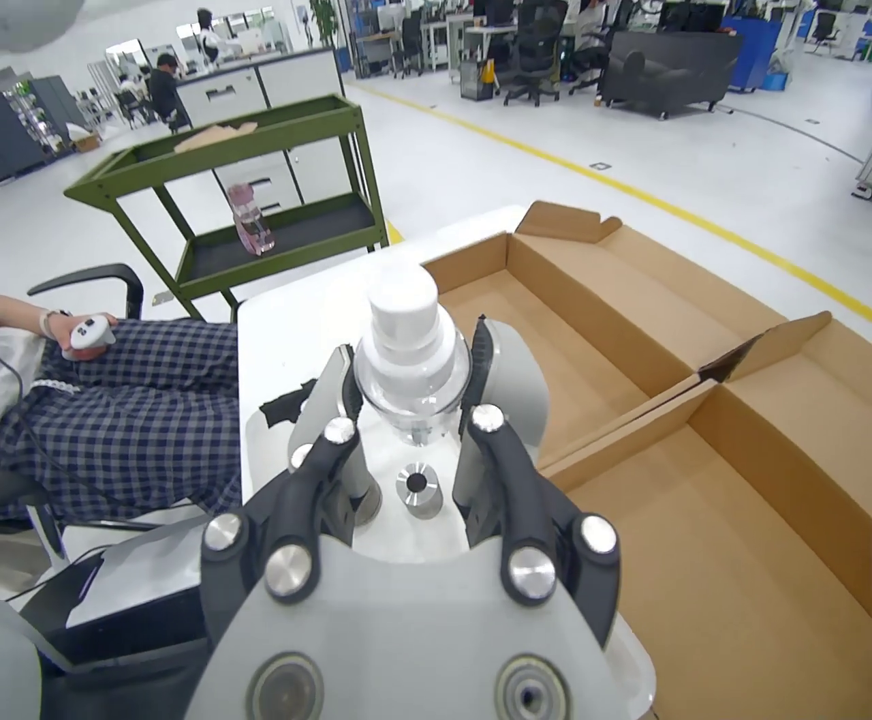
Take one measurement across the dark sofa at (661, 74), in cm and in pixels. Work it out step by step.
True size ≈ 94.2 cm
Edges: (602, 73), (731, 77)
Size in pixels = √((731 - 602)² + (77 - 73)²) = 129 px
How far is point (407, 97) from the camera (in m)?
3.975
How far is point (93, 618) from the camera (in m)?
0.459
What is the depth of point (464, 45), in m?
3.568
